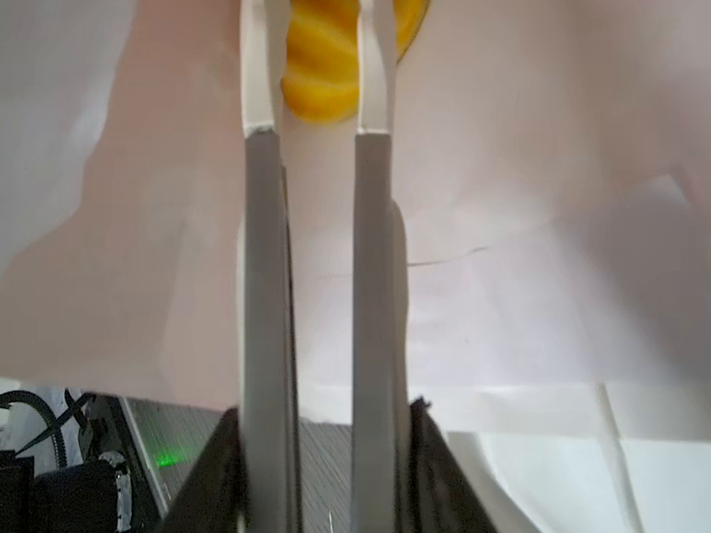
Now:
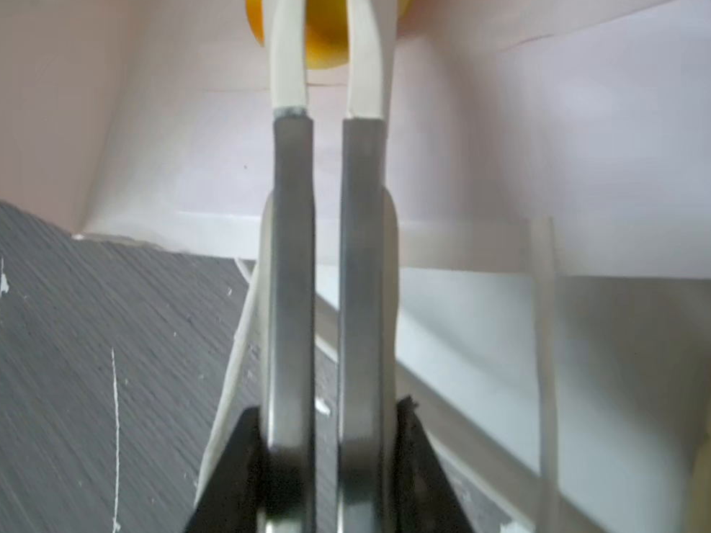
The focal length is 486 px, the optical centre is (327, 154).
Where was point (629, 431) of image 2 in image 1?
out of view
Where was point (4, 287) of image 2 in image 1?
hidden
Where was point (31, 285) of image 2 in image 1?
hidden
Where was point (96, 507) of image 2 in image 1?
out of view
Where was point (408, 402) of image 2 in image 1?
on the gripper
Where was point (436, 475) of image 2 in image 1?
on the gripper
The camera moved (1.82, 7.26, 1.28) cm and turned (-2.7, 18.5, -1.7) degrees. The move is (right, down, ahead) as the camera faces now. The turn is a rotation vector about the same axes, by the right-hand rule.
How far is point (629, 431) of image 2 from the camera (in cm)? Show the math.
In image 1: out of view, so can't triangulate
Depth by eye ≈ 13.4 cm
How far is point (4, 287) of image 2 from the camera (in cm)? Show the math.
In image 1: hidden, so can't triangulate
Depth by eye ≈ 27.7 cm
